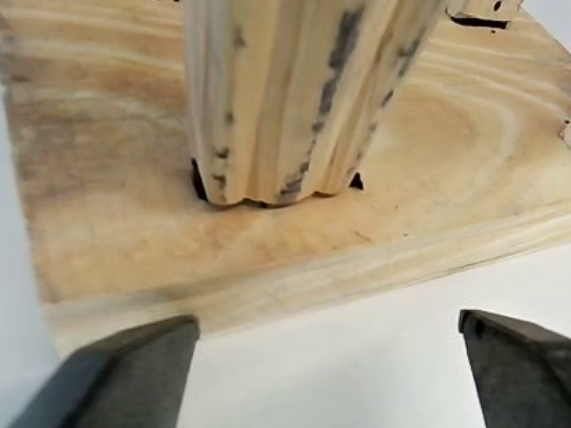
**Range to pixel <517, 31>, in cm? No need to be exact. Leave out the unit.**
25

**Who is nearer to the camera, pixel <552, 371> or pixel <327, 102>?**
pixel <552, 371>

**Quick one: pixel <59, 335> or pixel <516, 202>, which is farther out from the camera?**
pixel <516, 202>

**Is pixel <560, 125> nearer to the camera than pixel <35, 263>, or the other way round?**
pixel <35, 263>

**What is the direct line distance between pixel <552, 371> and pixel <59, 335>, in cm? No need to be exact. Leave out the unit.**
10

